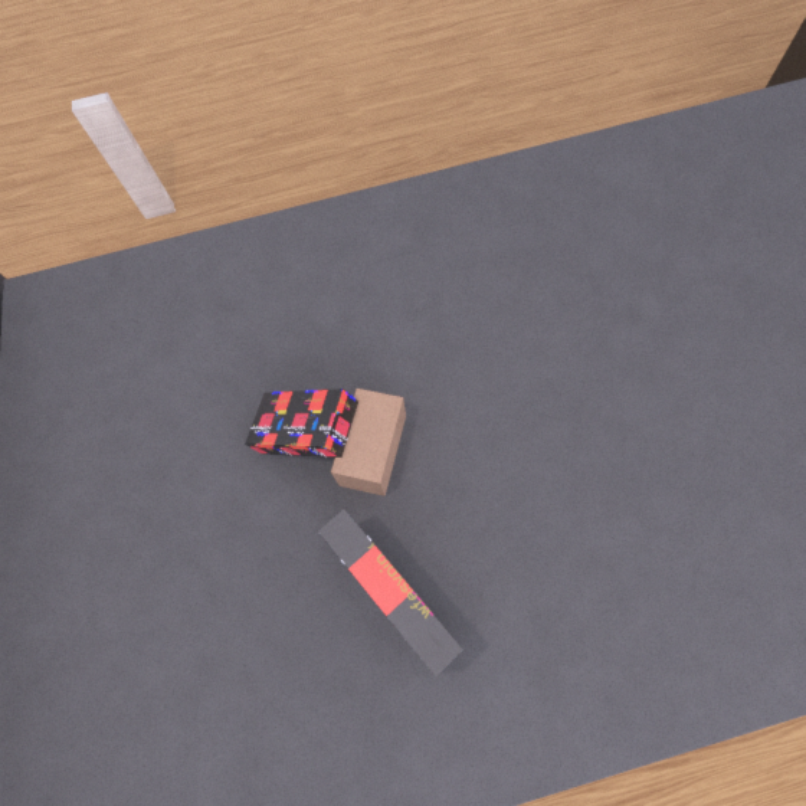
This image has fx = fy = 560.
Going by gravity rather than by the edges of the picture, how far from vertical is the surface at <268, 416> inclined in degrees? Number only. 62
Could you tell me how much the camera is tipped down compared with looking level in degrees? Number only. 66
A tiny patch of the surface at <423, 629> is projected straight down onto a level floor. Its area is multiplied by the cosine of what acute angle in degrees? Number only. 0
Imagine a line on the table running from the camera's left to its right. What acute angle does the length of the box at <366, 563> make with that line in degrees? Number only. 49
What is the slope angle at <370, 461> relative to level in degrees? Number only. 0
